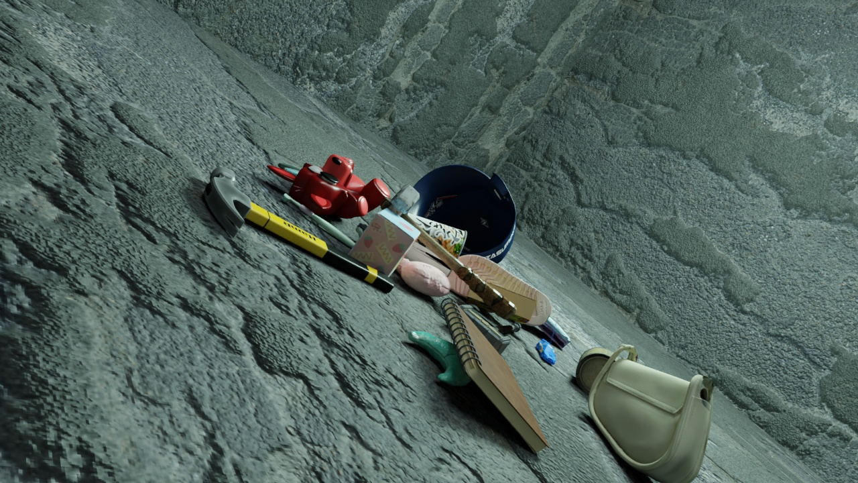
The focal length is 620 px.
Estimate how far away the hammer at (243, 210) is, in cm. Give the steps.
Edge pixels: (211, 172), (387, 293)
Actual size across the line of sight ≈ 31.8 cm
Size in pixels = √((387 − 211)² + (293 − 172)²) = 214 px
Distance from the camera = focal length × actual size / size in pixels = 620 × 31.8 / 214 = 92.1 cm
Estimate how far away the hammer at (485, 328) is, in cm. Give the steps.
Edge pixels: (457, 304), (510, 339)
Actual size across the line of sight ≈ 12.1 cm
Size in pixels = √((510 − 457)² + (339 − 304)²) = 64 px
Distance from the camera = focal length × actual size / size in pixels = 620 × 12.1 / 64 = 117.2 cm
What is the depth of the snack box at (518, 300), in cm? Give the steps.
Edge pixels: (470, 290), (532, 315)
Actual size across the line of sight ≈ 13.1 cm
Size in pixels = √((532 − 470)² + (315 − 290)²) = 67 px
Distance from the camera = focal length × actual size / size in pixels = 620 × 13.1 / 67 = 121.2 cm
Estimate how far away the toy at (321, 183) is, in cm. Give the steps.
Edge pixels: (267, 166), (390, 195)
Actual size across the line of sight ≈ 23.7 cm
Size in pixels = √((390 − 267)² + (195 − 166)²) = 126 px
Distance from the camera = focal length × actual size / size in pixels = 620 × 23.7 / 126 = 116.6 cm
